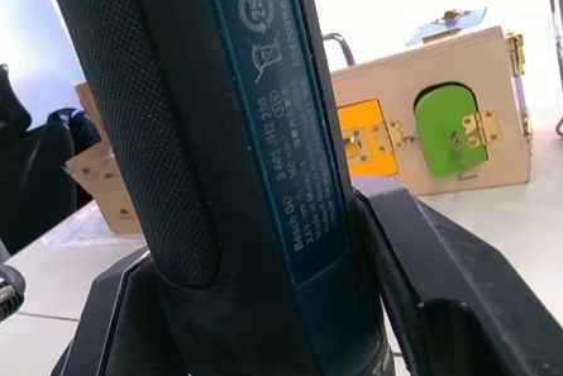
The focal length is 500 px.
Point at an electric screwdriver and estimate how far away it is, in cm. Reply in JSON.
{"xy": [186, 3], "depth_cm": 5.7}
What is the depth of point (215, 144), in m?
0.061
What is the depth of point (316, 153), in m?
0.068
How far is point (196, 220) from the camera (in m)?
0.066
